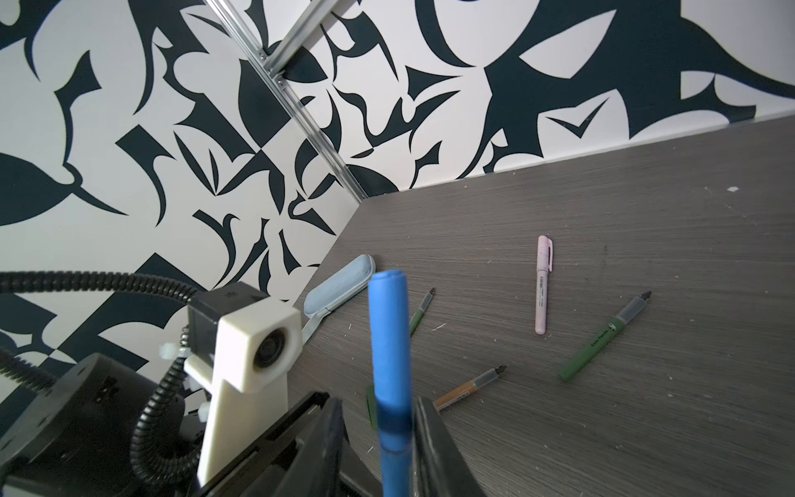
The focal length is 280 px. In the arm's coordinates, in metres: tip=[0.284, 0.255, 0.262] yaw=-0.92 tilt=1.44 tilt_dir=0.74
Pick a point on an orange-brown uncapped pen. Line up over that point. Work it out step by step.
Orange-brown uncapped pen: pixel (469, 387)
Spot straight below the gripper: (384, 409)
Gap right in the image ≈ -0.041 m (as if seen from straight overhead; perspective puts the point's pixel right of the landing spot)
Gap up in the image ≈ 0.131 m
Image right, in the arm's axes = (cos(yaw), sin(yaw)) = (cos(-0.92), sin(-0.92)) = (0.606, -0.796)
Image up, in the arm's axes = (-sin(yaw), cos(yaw)) = (0.796, 0.606)
Move = gap right · image right + gap up · image up = -0.041 · (0.606, -0.796) + 0.131 · (0.796, 0.606) = (0.079, 0.112) m
Target = tip + move = (0.284, 0.255) + (0.079, 0.112) = (0.363, 0.367) m
Distance to move = √(0.079² + 0.112²) = 0.137 m
Lined up already (within 0.02 m)? 0.137 ≥ 0.02, so no
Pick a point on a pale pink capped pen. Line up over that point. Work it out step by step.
Pale pink capped pen: pixel (542, 283)
Spot straight below the gripper: (384, 409)
Gap right in the image ≈ 0.082 m
Gap up in the image ≈ 0.217 m
Image right, in the arm's axes = (cos(yaw), sin(yaw)) = (cos(-0.92), sin(-0.92)) = (0.606, -0.796)
Image up, in the arm's axes = (-sin(yaw), cos(yaw)) = (0.796, 0.606)
Move = gap right · image right + gap up · image up = 0.082 · (0.606, -0.796) + 0.217 · (0.796, 0.606) = (0.222, 0.066) m
Target = tip + move = (0.284, 0.255) + (0.222, 0.066) = (0.506, 0.321) m
Distance to move = √(0.222² + 0.066²) = 0.232 m
Lined up already (within 0.02 m)? 0.232 ≥ 0.02, so no
